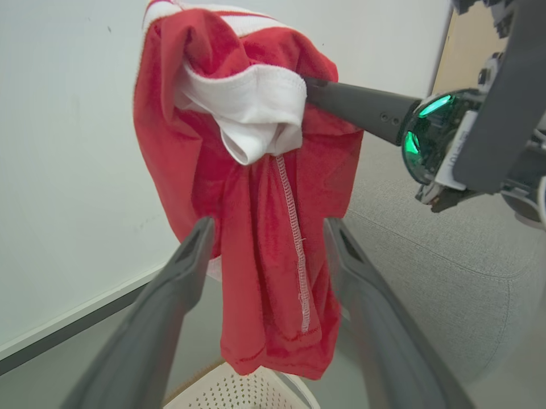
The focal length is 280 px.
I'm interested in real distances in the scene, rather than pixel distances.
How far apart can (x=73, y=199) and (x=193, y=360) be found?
1.322ft

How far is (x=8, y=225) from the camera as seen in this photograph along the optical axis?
1.465 feet

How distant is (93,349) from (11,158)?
1.369 ft

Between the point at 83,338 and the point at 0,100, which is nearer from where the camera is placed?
the point at 0,100

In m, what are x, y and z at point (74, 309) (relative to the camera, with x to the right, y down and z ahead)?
(-0.440, 0.235, 0.577)

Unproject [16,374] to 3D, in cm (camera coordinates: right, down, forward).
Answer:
(-52.6, 34.8, 50.5)

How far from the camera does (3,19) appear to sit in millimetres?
359

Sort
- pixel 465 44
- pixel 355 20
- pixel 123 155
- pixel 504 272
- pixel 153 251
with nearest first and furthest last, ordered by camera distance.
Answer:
pixel 504 272 < pixel 123 155 < pixel 153 251 < pixel 355 20 < pixel 465 44

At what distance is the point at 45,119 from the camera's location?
0.434 meters

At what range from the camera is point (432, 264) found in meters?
0.399

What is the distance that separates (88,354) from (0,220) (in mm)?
327

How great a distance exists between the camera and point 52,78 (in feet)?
1.385

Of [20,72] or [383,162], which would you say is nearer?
[20,72]

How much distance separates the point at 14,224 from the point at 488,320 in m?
0.765

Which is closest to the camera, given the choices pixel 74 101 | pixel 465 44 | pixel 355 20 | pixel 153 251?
pixel 74 101

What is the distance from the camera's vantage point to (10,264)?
467 millimetres

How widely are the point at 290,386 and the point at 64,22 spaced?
66.8cm

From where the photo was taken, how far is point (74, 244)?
1.748 ft

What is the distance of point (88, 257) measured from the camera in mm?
563

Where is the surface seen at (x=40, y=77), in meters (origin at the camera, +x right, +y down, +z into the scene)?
(-0.362, -0.199, 0.412)

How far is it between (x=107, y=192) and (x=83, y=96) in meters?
0.182

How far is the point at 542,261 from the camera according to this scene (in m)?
0.395

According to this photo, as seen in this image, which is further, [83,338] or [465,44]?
[465,44]
